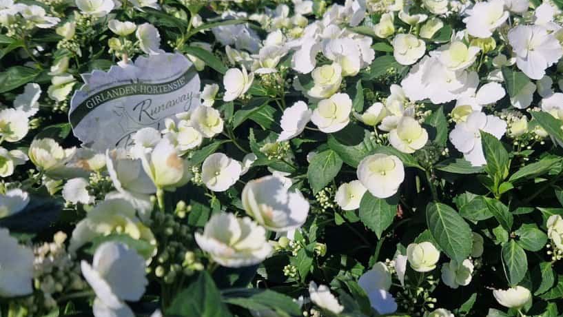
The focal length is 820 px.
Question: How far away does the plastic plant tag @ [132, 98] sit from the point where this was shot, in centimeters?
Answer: I'd estimate 81.6 cm.

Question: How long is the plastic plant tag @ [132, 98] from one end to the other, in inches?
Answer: I'd guess 5.3 in.

